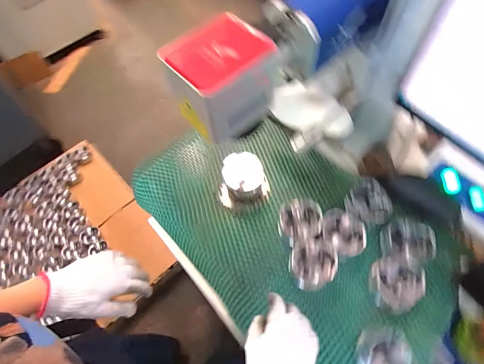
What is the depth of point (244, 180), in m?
0.625
